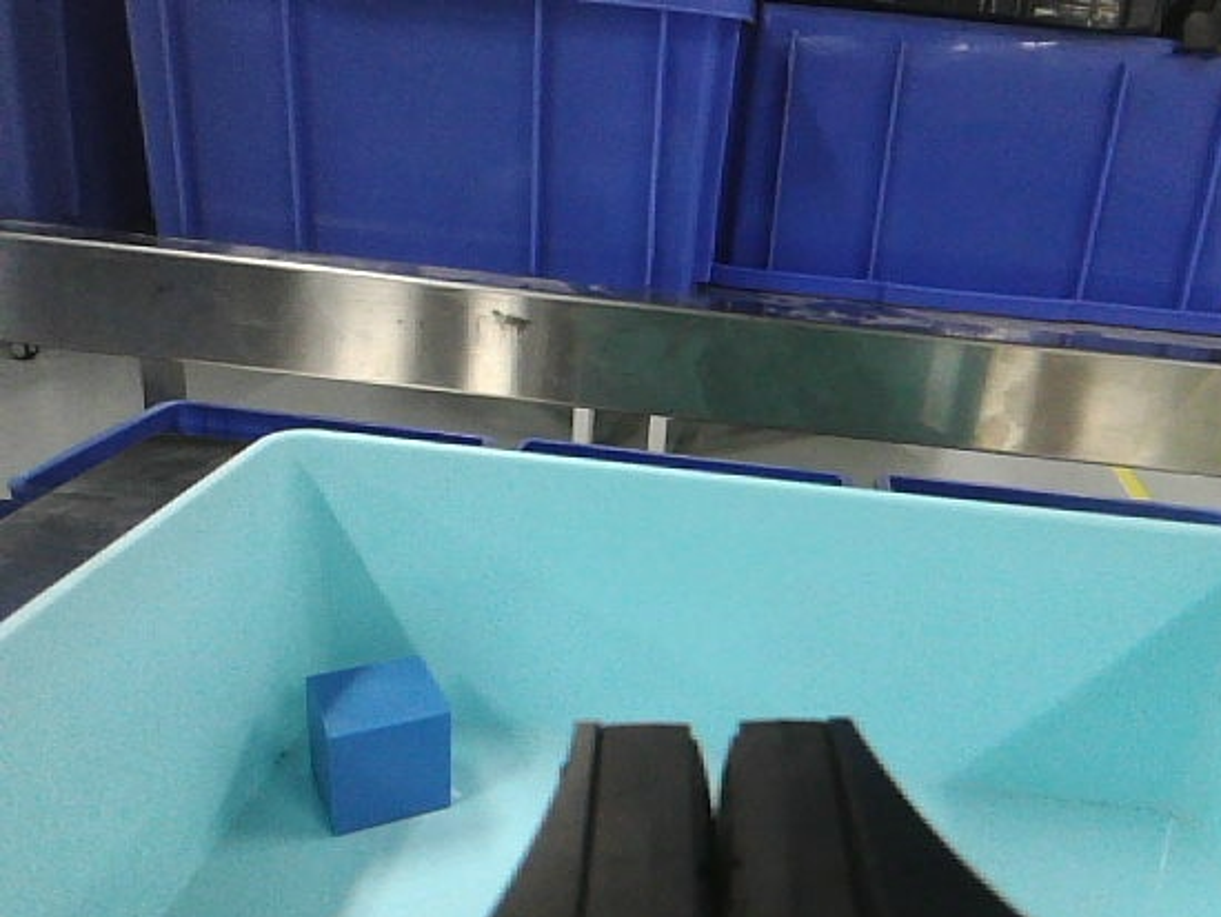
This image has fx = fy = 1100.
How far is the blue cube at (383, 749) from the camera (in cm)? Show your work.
Real size ≈ 4.5 cm
Opposite edges: (366, 667), (397, 817)
Size in pixels = √((397 - 366)² + (817 - 667)²) = 153 px
Depth = focal length × real size / size in pixels = 1100 × 4.5 / 153 = 32.4 cm
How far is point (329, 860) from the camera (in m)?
0.309
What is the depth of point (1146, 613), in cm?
34.9
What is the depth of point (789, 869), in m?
0.083
